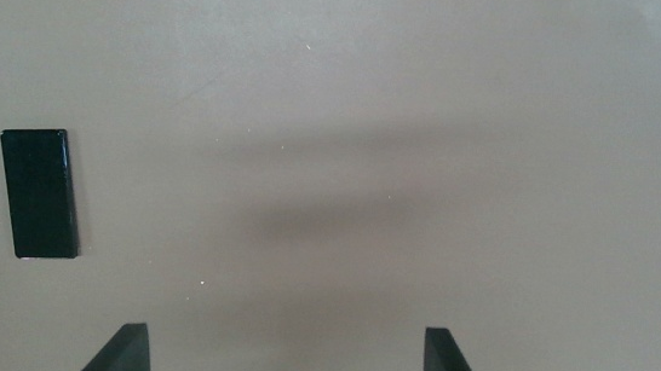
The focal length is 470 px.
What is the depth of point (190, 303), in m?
0.59
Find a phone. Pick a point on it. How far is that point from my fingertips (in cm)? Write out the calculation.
Where the fingertips would meet: pixel (291, 337), depth ≈ 16.4 cm
Phone: pixel (35, 154), depth ≈ 54.0 cm
Ahead = object depth − fingertip depth = 54.0 − 16.4 = 37.6 cm
Right of the fingertips ≈ -32.2 cm
Down from the fingertips ≈ -7.5 cm
Straight-line distance = √(ahead² + right² + down²) = √(37.6² + (-32.2)² + (-7.5)²) = 50.1 cm
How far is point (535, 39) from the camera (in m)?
0.54
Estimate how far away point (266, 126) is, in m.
0.55
